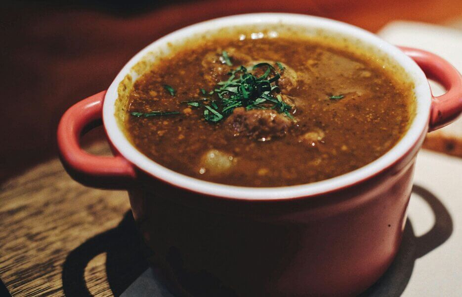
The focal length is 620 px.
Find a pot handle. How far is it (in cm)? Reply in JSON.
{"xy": [85, 160], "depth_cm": 19.6}
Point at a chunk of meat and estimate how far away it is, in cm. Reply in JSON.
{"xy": [258, 123], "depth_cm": 21.6}
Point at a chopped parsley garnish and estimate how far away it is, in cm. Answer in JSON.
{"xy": [245, 94], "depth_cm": 22.9}
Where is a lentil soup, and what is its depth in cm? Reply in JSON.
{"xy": [266, 110], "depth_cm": 21.8}
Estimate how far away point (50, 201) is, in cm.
27.0
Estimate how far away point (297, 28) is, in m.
0.27
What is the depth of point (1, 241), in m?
0.25
